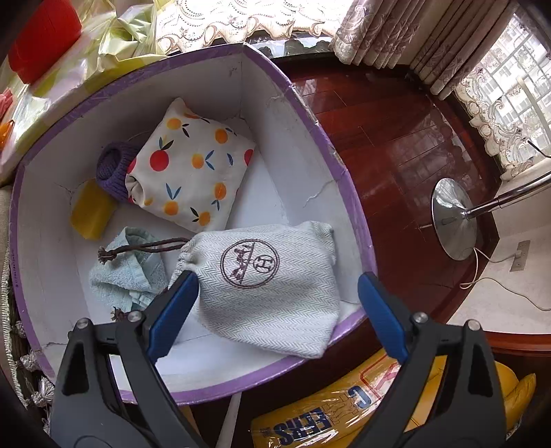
**Question:** Say the depth of the surface at column 430, row 324.
**Answer:** It's roughly 6.0 cm from the lens.

**Question:** distance camera the surface at column 341, row 41
**Answer:** Depth: 76.6 cm.

**Question:** The surface at column 211, row 155 or the surface at column 186, row 255, farther from camera?
**Answer:** That would be the surface at column 211, row 155.

**Question:** Which one is deeper in the image, the surface at column 137, row 287 or the surface at column 118, row 219?
**Answer:** That's the surface at column 118, row 219.

